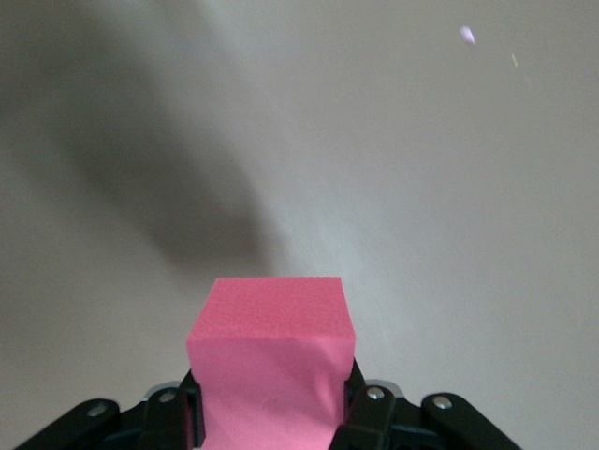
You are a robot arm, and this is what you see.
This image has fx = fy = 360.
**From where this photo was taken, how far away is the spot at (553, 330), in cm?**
Roughly 32.8cm.

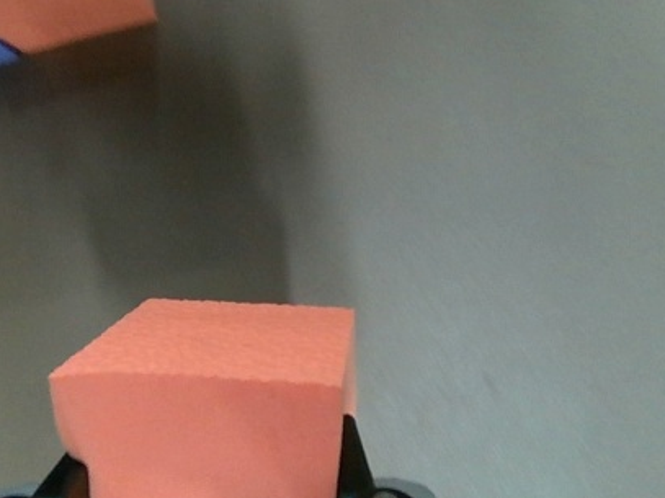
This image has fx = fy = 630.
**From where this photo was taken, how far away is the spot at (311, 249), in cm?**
Roughly 25.4cm.

